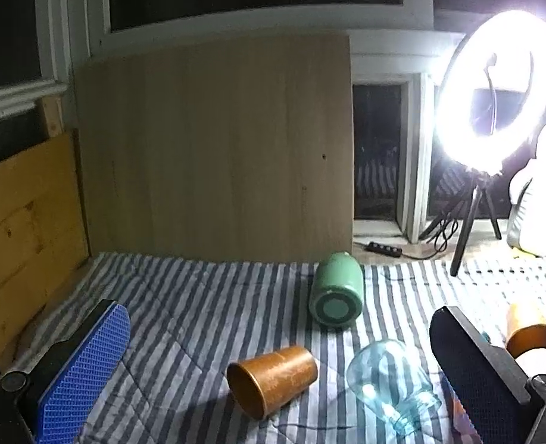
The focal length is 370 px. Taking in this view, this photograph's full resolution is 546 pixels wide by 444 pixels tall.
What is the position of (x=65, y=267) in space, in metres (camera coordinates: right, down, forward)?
(-0.442, 0.105, 0.694)

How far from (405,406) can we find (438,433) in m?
0.071

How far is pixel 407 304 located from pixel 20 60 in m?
0.904

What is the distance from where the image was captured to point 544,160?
58.8cm

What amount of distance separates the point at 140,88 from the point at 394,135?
529 mm

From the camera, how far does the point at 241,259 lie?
2.334 ft

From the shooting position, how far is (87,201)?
75.4cm

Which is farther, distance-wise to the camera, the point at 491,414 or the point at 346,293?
the point at 346,293

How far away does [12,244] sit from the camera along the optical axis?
542mm

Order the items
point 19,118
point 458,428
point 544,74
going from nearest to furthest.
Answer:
point 458,428
point 544,74
point 19,118

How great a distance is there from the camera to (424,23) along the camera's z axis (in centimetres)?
56.1

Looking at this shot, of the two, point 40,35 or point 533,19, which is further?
point 40,35

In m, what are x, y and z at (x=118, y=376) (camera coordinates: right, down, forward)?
(-0.214, 0.219, 0.450)

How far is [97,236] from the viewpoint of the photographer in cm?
76.8

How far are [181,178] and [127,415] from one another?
0.447 metres

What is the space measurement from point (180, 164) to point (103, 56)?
1.048 feet

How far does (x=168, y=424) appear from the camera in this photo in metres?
0.382

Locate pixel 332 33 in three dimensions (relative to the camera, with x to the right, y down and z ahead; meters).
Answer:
(0.104, -0.327, 0.575)

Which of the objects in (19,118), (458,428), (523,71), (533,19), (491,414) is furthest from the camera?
(19,118)

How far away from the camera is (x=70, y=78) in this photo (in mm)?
697

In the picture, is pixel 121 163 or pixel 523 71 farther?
pixel 121 163

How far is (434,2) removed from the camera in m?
0.573

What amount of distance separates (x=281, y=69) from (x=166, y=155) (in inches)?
10.84
